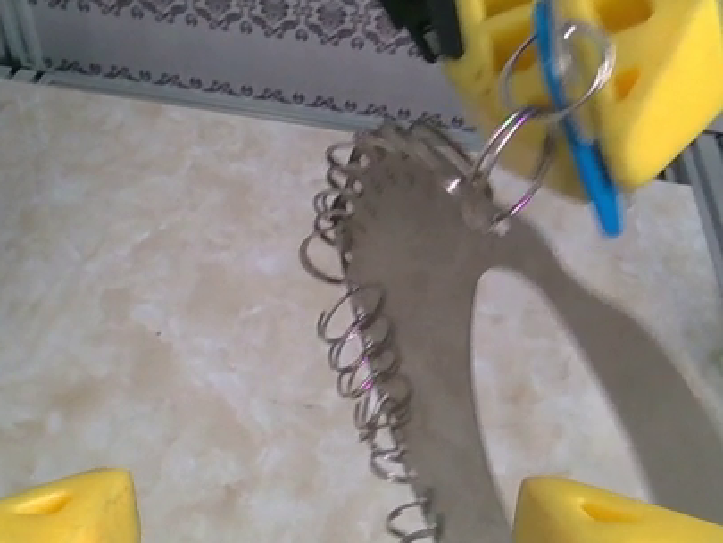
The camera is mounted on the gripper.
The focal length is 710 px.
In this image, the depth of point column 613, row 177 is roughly 13.2cm.
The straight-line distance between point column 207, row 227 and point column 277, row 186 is 8.0cm.
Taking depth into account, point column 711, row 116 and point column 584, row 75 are 2.9cm apart.
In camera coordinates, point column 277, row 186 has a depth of 63.9cm.
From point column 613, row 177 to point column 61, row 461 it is 42.3cm.
